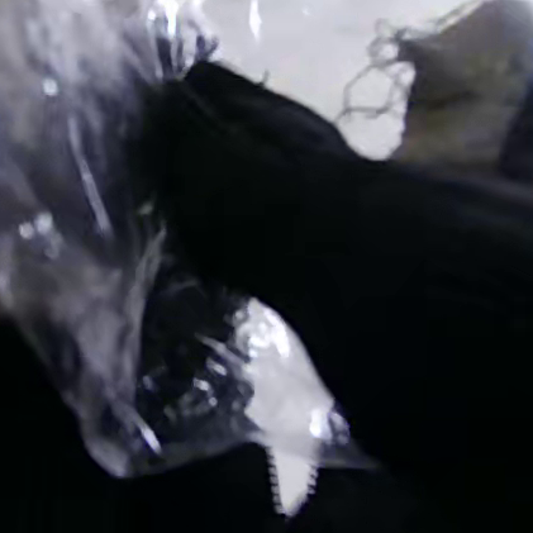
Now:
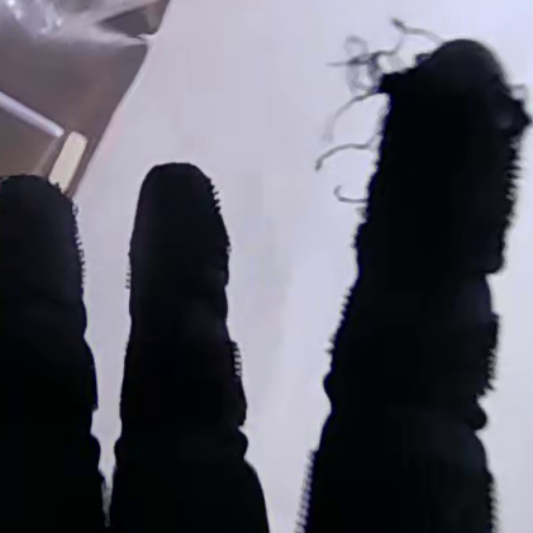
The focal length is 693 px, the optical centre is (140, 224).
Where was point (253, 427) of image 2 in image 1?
hidden
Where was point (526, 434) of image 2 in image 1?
out of view
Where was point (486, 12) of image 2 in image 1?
out of view
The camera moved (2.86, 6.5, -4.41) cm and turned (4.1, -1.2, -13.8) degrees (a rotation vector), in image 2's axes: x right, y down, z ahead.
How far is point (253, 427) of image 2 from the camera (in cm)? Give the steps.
Same point in image 1: hidden, so can't triangulate
Estimated depth ≈ 50.2 cm
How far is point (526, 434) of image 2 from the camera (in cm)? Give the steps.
Same point in image 1: out of view, so can't triangulate
Estimated depth ≈ 55.7 cm
